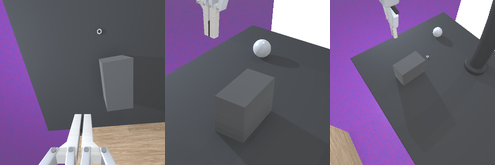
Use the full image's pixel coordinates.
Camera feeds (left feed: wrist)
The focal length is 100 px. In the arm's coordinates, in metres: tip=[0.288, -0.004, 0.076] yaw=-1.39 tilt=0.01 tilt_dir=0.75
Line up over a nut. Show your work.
Nut: at (100, 30)
Going straight down, the gripper lands at: (86, 82)
Error right in the image ≈ 0.033 m
Error up in the image ≈ 0.122 m
Image right, in the arm's axes = (cos(yaw), sin(yaw)) = (cos(-1.39), sin(-1.39)) = (0.180, -0.984)
Image up, in the arm's axes = (-sin(yaw), cos(yaw)) = (0.984, 0.180)
Move = error right × image right + error up × image up = 0.033 × (0.180, -0.984) + 0.122 × (0.984, 0.180) = (0.126, -0.011) m
Goal = tip + move = (0.288, -0.004) + (0.126, -0.011) = (0.414, -0.015) m
Length of the move = √(0.126² + (-0.011)²) = 0.126 m
Lined up before the move (within 0.02 m)? 0.126 ≥ 0.02, so no
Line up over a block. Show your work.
Block: at (117, 82)
Going straight down, the gripper lands at: (86, 82)
Error right in the image ≈ 0.064 m
Error up in the image ≈ 0.026 m
Image right, in the arm's axes = (cos(yaw), sin(yaw)) = (cos(-1.39), sin(-1.39)) = (0.180, -0.984)
Image up, in the arm's axes = (-sin(yaw), cos(yaw)) = (0.984, 0.180)
Move = error right × image right + error up × image up = 0.064 × (0.180, -0.984) + 0.026 × (0.984, 0.180) = (0.037, -0.058) m
Goal = tip + move = (0.288, -0.004) + (0.037, -0.058) = (0.325, -0.062) m
Length of the move = √(0.037² + (-0.058)²) = 0.069 m
Lined up before the move (within 0.02 m)? 0.069 ≥ 0.02, so no
